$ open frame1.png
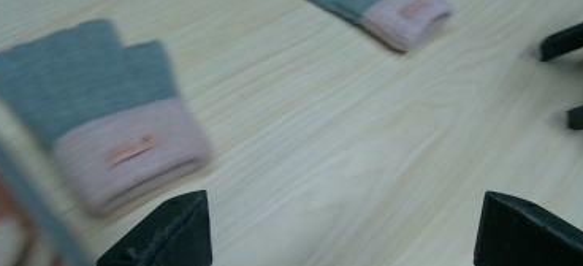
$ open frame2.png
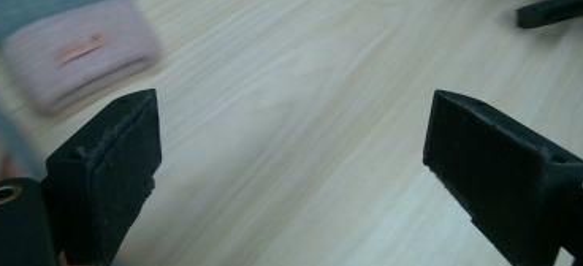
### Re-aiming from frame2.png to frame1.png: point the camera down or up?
up

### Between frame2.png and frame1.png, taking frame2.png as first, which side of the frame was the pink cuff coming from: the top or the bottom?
the top

